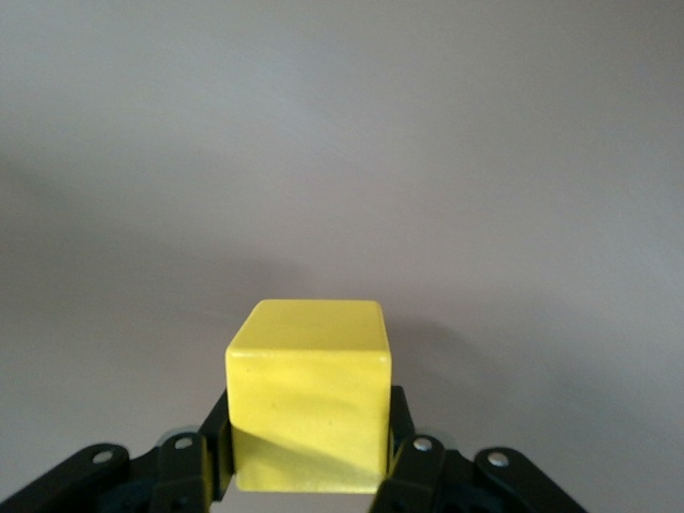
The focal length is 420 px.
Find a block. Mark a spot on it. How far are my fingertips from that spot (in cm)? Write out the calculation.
Where the fingertips would meet: pixel (317, 408), depth ≈ 16.4 cm
Block: pixel (310, 397), depth ≈ 12.0 cm
Ahead = object depth - fingertip depth = 12.0 - 16.4 = -4.4 cm
Right of the fingertips ≈ 0.1 cm
Down from the fingertips ≈ -2.0 cm
Distance = sqrt(ahead^2 + right^2 + down^2) = sqrt((-4.4)^2 + 0.1^2 + (-2.0)^2) = 4.8 cm
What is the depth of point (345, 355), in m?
0.118
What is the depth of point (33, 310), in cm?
27.8
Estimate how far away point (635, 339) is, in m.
0.227
